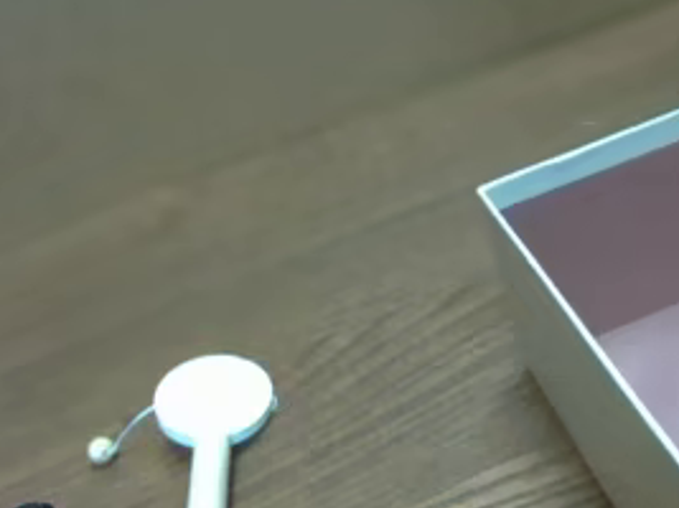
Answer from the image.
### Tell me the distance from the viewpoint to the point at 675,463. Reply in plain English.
Its depth is about 0.178 meters.

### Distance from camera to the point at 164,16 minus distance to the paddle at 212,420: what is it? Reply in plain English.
The gap is 0.200 meters.

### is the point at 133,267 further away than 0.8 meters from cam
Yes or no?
no

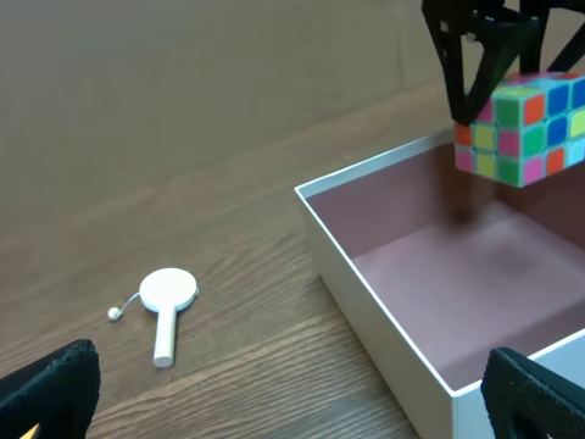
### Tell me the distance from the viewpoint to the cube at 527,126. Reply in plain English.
Its depth is about 0.231 meters.

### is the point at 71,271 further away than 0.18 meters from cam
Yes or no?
yes

